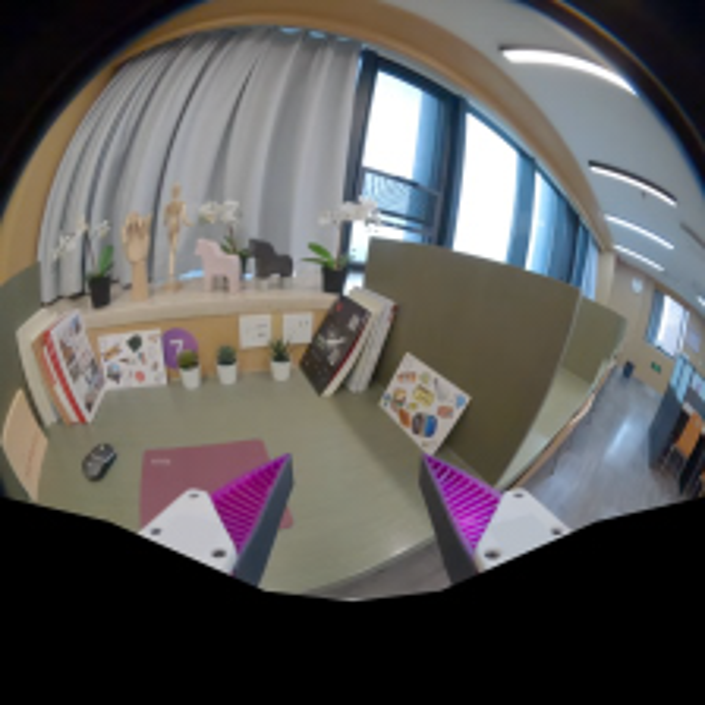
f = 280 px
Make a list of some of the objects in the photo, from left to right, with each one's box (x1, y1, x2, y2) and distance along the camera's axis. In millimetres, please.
1. book: [98, 330, 167, 390]; 553 mm
2. wooden mannequin figure: [123, 214, 151, 302]; 508 mm
3. maroon mouse pad: [142, 441, 293, 529]; 372 mm
4. purple round sign: [164, 327, 198, 368]; 615 mm
5. wooden mannequin figure: [164, 186, 192, 290]; 614 mm
6. small potted succulent: [176, 349, 201, 390]; 610 mm
7. pink horse figurine: [195, 239, 239, 293]; 667 mm
8. white potted orchid: [198, 201, 249, 277]; 684 mm
9. small potted succulent: [217, 346, 236, 384]; 659 mm
10. black horse figurine: [249, 239, 293, 277]; 727 mm
11. small potted succulent: [271, 340, 290, 381]; 722 mm
12. book: [299, 296, 371, 397]; 703 mm
13. white potted orchid: [305, 198, 381, 293]; 784 mm
14. book: [346, 290, 397, 393]; 654 mm
15. book: [381, 352, 472, 453]; 598 mm

